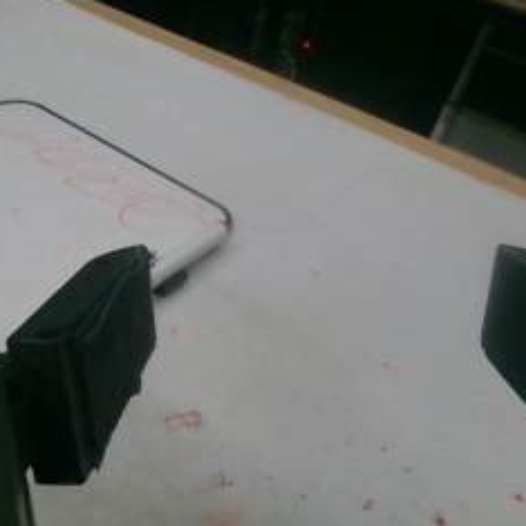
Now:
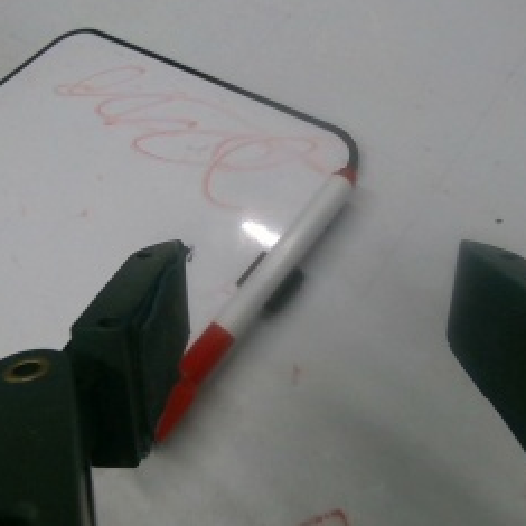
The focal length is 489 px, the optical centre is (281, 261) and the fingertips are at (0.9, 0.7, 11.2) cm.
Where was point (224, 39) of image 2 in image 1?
[145, 139]
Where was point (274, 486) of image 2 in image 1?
[149, 394]
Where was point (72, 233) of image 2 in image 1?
[3, 222]
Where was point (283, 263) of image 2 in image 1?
[173, 264]
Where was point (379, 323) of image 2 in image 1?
[236, 313]
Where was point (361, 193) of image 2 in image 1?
[230, 242]
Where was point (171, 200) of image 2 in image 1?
[91, 217]
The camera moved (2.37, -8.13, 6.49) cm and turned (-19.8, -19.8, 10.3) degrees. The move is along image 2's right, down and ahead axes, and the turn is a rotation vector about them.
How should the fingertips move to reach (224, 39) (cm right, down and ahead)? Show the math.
Match in image 1: (145, 139)
Lens distortion: small
Corrected for the turn = (145, 139) rotated by (19.8, 19.8, -10.3) degrees = (273, -40)
Parallax in y = -40 - 39 = -79 px
Pixels from centre = -40 - 261 = -301 px
Depth = (focal length * move down - pixels from centre * move ahead) / parallax = (489 * (-8.13) - (-301) * 6.49) / (-79) = (-3975.57 - (-1953.49)) / (-79) = -2022.08 / (-79) = 25.6 cm
Right of the camera = (x - centre x) * depth / focal length = (224 - 281) * 25.6 / 489 = -3.0 cm
Down from the camera = (y - centre y) * depth / focal length = (39 - 261) * 25.6 / 489 = -11.6 cm
Offset = (right, down, depth) - fingertips = (-3.0, -11.6, 25.6) - (0.9, 0.7, 11.2) = (-3.9, -12.3, 14.4) cm
Between the fingers? no
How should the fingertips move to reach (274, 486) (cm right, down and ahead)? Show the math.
Match in image 1: (149, 394)
Lens distortion: small
Corrected for the turn = (149, 394) rotated by (19.8, 19.8, -10.3) degrees = (333, 225)
Parallax in y = 225 - 486 = -261 px
Pixels from centre = 225 - 261 = -36 px
Depth = (focal length * move down - pixels from centre * move ahead) / parallax = (489 * (-8.13) - (-36) * 6.49) / (-261) = (-3975.57 - (-233.64)) / (-261) = -3741.93 / (-261) = 14.3 cm
Right of the camera = (x - centre x) * depth / focal length = (274 - 281) * 14.3 / 489 = -0.2 cm
Down from the camera = (y - centre y) * depth / focal length = (486 - 261) * 14.3 / 489 = 6.6 cm
Offset = (right, down, depth) - fingertips = (-0.2, 6.6, 14.3) - (0.9, 0.7, 11.2) = (-1.1, 5.9, 3.1) cm
Between the fingers? no
